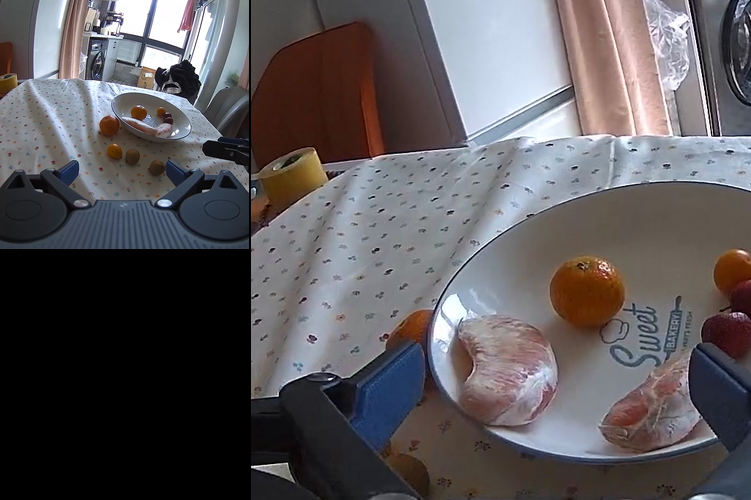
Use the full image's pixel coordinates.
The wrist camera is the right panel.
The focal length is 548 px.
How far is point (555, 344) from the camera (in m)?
0.287
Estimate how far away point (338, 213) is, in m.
0.510
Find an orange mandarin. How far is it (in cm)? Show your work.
Pixel: (586, 290)
Endpoints: (561, 319), (612, 264)
Apparent size = √((612 − 561)² + (319 − 264)²) = 75 px
Actual size ≈ 4.0 cm
Depth = focal length × actual size ÷ apparent size = 548 × 4.0 ÷ 75 = 29.2 cm
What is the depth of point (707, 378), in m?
0.115
